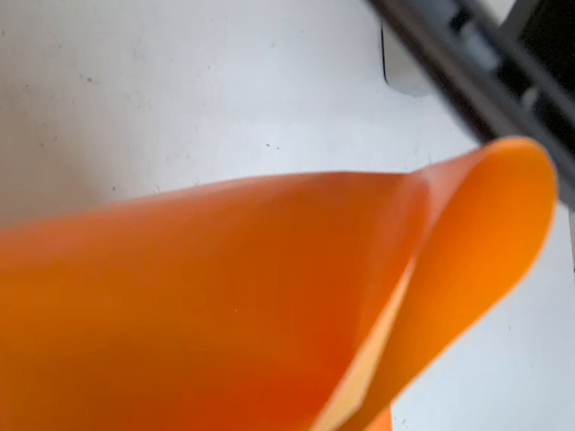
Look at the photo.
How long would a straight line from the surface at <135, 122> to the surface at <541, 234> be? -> It's about 18 centimeters.
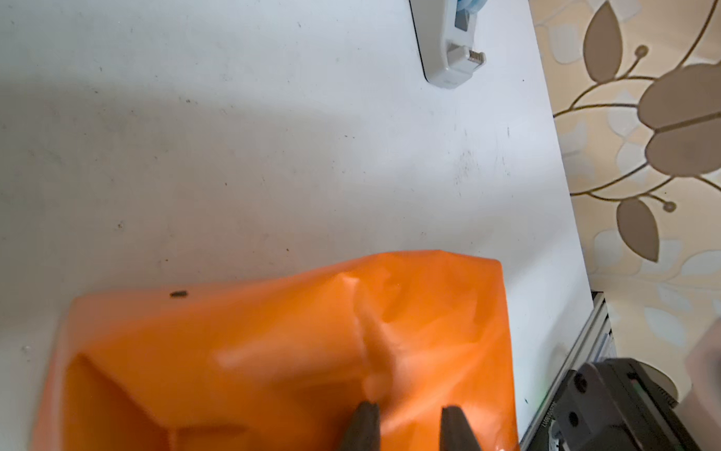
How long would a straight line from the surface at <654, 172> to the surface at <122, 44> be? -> It's about 67 centimeters.
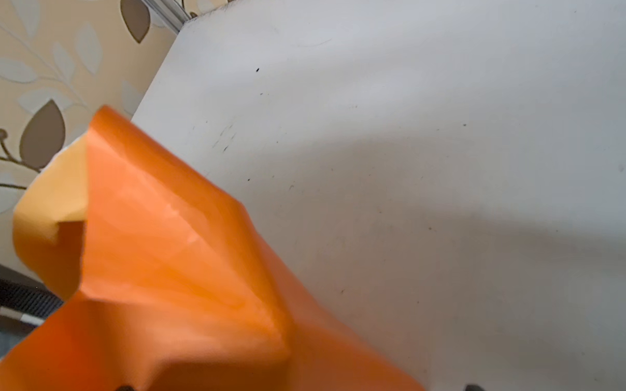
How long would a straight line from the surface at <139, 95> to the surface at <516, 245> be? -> It's about 71 centimeters.
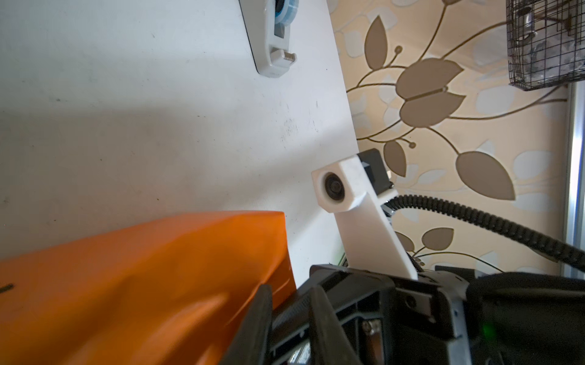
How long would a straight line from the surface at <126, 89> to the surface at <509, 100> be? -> It's about 67 centimeters.
